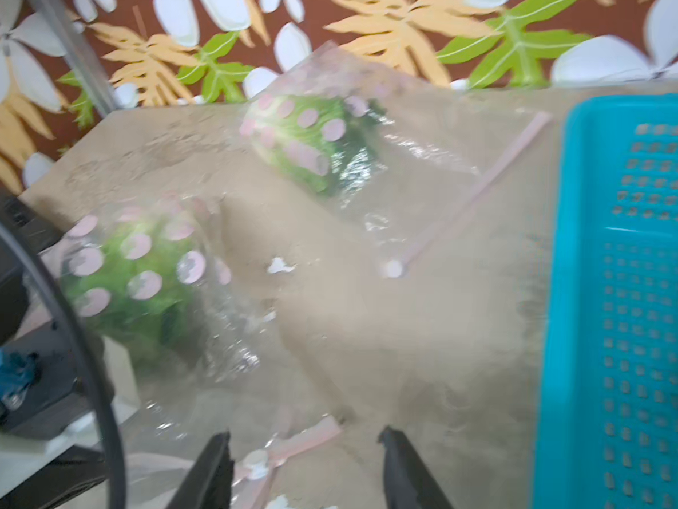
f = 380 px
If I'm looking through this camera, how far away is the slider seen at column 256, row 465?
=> About 0.297m
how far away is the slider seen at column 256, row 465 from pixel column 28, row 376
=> About 0.205m
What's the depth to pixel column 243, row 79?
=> About 0.694m
